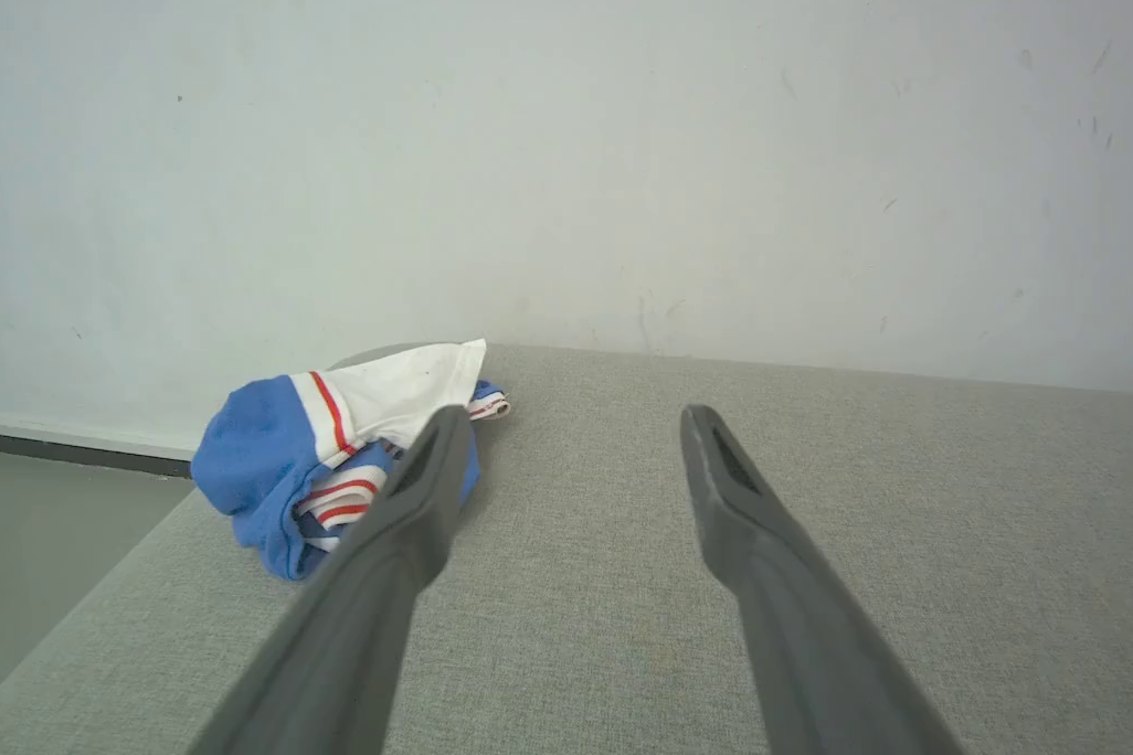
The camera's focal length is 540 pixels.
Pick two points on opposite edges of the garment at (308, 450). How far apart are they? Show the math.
Actual size ≈ 16.6 cm
Edges: (230, 515), (439, 344)
Apparent size = √((439 - 230)² + (515 - 344)²) = 270 px
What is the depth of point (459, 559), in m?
0.29
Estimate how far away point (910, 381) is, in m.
0.45
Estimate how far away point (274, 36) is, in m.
0.53
